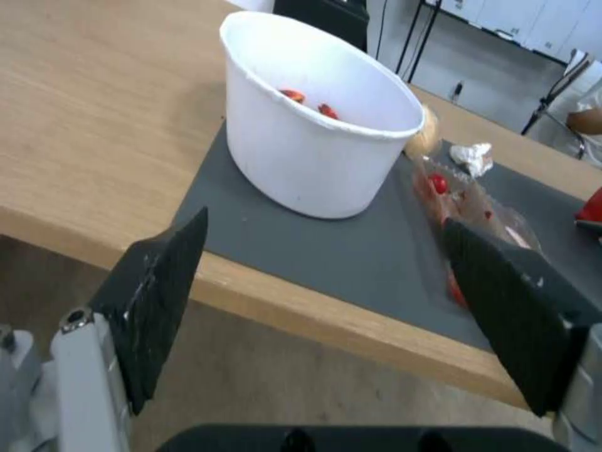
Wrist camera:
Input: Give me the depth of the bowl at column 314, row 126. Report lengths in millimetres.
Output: I'd say 244 mm.
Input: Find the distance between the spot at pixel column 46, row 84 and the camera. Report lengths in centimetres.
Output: Estimated at 32.0 cm.
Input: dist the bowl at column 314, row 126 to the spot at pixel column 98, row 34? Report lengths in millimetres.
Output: 373 mm
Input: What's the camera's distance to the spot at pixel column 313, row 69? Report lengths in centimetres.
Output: It's 42.0 cm away.
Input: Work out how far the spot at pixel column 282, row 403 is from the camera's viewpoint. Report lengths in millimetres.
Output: The spot at pixel column 282, row 403 sits about 993 mm away.
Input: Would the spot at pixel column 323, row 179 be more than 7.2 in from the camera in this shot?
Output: Yes
